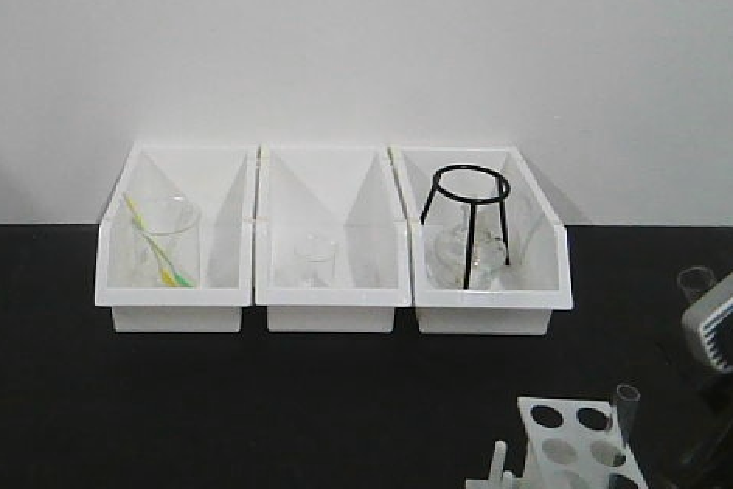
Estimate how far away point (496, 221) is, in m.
0.95
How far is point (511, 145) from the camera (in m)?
0.93
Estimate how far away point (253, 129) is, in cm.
93.3
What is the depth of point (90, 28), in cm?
87.4
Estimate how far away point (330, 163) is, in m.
0.94
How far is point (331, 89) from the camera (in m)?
0.91
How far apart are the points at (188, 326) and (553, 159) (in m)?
0.49
